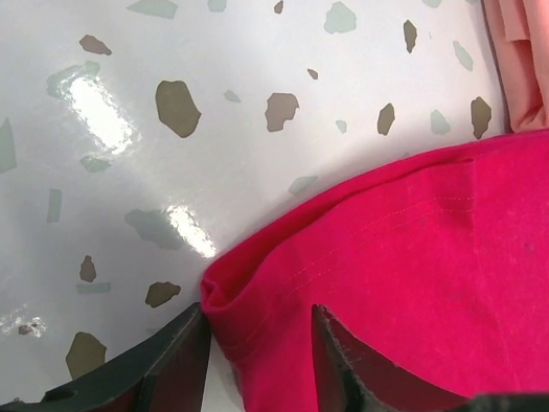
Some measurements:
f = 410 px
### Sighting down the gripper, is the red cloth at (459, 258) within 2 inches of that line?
no

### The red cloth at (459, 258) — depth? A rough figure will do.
The red cloth at (459, 258) sits about 8 inches away.

